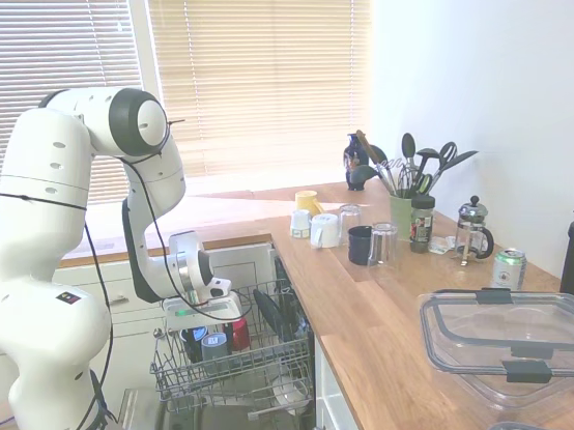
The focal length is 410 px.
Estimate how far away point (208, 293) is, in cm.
102.6
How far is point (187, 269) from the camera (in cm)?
91.1
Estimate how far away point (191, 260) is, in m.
0.918
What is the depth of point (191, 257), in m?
0.923
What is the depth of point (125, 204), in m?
0.819
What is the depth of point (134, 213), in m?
0.811
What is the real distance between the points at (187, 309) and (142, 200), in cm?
37.2
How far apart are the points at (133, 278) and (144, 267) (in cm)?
3.5
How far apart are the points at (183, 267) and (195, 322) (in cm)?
22.0
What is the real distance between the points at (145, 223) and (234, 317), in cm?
36.1
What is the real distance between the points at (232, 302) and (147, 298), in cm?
21.6
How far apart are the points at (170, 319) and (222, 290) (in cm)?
17.1
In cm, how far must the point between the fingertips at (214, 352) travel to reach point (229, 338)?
6.9
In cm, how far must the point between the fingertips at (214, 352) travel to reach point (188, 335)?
8.9
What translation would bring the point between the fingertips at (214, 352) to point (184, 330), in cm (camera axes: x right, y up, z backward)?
-7.5, 6.8, 2.7
